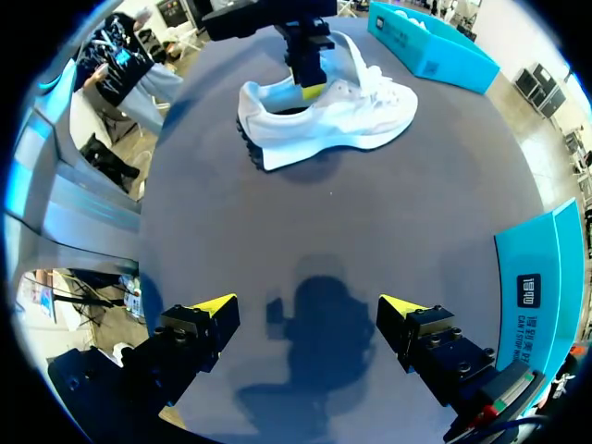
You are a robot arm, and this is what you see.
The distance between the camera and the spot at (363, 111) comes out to 8.4 in.
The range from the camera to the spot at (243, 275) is 9.6 in.
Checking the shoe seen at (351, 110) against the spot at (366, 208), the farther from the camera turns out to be the spot at (366, 208).
